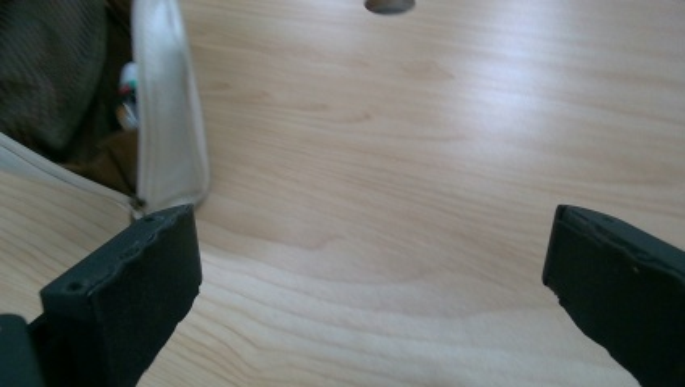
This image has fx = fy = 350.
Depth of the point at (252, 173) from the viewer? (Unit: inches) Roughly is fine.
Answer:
Looks like 9 in.
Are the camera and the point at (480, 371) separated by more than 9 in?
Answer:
no
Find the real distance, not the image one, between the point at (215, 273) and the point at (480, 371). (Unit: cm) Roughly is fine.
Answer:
roughly 13 cm
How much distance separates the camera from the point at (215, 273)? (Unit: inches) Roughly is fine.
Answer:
Approximately 7 in.
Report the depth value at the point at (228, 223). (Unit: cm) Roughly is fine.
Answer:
I'd say 20 cm.
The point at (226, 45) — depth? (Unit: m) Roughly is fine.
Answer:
Looks like 0.31 m.
